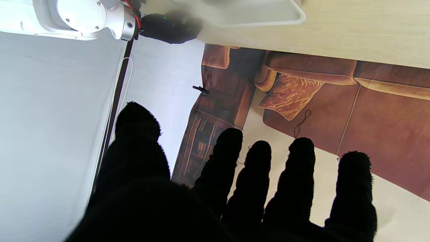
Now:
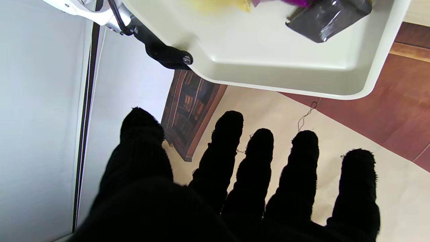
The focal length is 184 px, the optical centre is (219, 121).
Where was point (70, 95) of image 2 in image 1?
[89, 146]
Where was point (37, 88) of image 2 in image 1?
[59, 142]
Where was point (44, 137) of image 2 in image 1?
[58, 190]
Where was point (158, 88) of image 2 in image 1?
[172, 136]
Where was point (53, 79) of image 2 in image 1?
[75, 132]
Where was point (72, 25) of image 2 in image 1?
[98, 84]
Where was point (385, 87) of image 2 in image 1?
[408, 129]
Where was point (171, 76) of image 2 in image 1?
[185, 124]
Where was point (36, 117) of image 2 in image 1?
[53, 170]
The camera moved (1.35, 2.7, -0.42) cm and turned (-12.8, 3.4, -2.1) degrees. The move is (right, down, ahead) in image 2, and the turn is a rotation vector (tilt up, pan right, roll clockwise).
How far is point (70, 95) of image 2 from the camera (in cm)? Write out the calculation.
In image 1: (89, 146)
Lens distortion: small
Corrected for the turn = (89, 146) rotated by (12.8, -3.4, 2.1) degrees = (72, 100)
Shift in y = 100 - 95 = 5 px, too small to triangulate
Depth ~ 83.2 cm
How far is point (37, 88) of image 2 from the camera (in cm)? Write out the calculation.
In image 1: (59, 142)
Lens distortion: small
Corrected for the turn = (59, 142) rotated by (12.8, -3.4, 2.1) degrees = (38, 94)
Shift in y = 94 - 88 = 6 px, too small to triangulate
Depth ~ 74.0 cm
